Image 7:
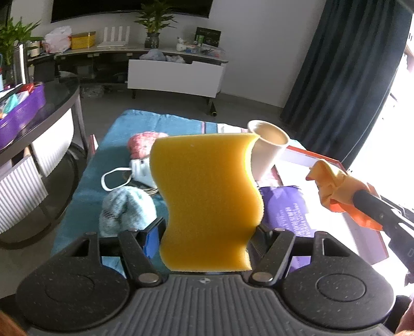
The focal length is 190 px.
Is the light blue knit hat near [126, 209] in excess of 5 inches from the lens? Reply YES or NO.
YES
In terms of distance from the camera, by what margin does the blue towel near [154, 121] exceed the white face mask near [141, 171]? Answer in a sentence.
Measured from the camera, the blue towel near [154, 121] sits behind the white face mask near [141, 171] by 8.7 inches.
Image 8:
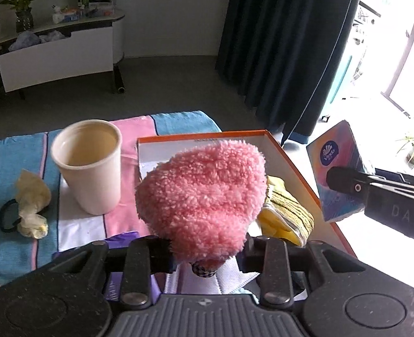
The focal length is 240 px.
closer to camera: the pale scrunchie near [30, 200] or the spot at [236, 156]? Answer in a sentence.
Of the pale scrunchie near [30, 200] and the spot at [236, 156], the lower depth value goes to the spot at [236, 156].
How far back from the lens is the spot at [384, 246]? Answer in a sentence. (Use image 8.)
Looking through the camera, the spot at [384, 246] is about 33.5 inches away.
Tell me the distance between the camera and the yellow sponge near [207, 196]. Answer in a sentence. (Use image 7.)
The yellow sponge near [207, 196] has a depth from the camera of 4.2 inches.
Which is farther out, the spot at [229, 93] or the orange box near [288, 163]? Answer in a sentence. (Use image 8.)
Between the spot at [229, 93] and the orange box near [288, 163], the greater distance from the camera belongs to the spot at [229, 93].
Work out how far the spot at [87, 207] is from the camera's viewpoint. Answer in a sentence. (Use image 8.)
The spot at [87, 207] has a depth from the camera of 10.7 inches.
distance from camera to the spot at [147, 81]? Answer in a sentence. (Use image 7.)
The spot at [147, 81] has a depth from the camera of 41.6 inches.
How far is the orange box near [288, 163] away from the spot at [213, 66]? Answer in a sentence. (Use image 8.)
The actual distance between the orange box near [288, 163] and the spot at [213, 66] is close to 55.8 inches.
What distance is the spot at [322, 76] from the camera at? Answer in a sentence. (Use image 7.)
The estimated depth of the spot at [322, 76] from the camera is 43.2 inches.
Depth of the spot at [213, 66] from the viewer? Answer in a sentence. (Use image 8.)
The estimated depth of the spot at [213, 66] from the camera is 63.0 inches.
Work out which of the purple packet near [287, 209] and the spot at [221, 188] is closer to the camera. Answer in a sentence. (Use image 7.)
Of the spot at [221, 188] and the purple packet near [287, 209], the one nearer the lens is the spot at [221, 188].
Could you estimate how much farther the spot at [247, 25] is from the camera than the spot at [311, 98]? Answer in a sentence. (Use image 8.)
The range offset of the spot at [247, 25] beyond the spot at [311, 98] is 9.3 inches.
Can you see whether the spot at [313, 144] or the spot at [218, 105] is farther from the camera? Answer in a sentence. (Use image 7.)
Between the spot at [313, 144] and the spot at [218, 105], the object deeper in the scene is the spot at [218, 105].
